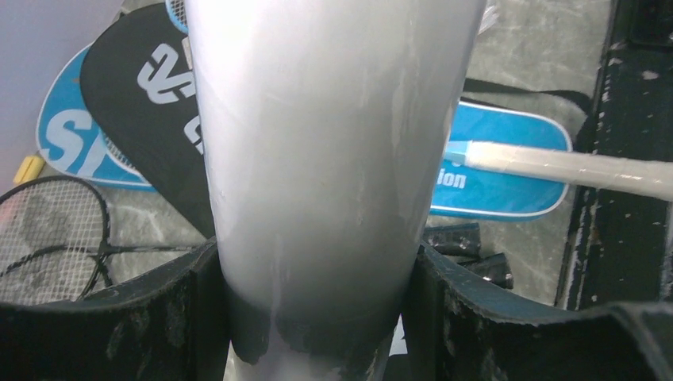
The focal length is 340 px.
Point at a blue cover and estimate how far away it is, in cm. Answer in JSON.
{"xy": [478, 194], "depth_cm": 31.5}
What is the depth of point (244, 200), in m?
0.078
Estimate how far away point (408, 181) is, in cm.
7.6
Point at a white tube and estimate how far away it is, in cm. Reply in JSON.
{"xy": [617, 174], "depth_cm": 26.6}
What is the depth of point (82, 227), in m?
0.434
